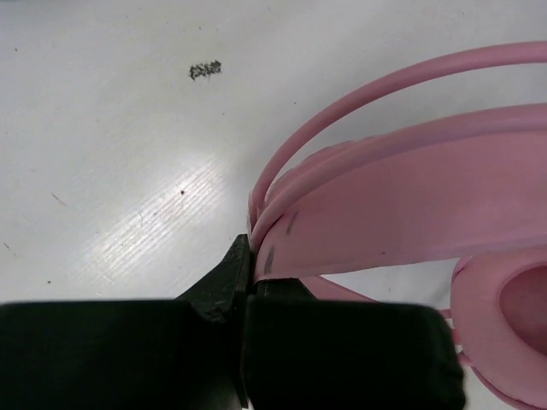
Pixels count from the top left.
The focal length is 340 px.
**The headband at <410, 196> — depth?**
8.5 cm

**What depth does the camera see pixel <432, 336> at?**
3.3 cm

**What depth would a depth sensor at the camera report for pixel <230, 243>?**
31.8 cm

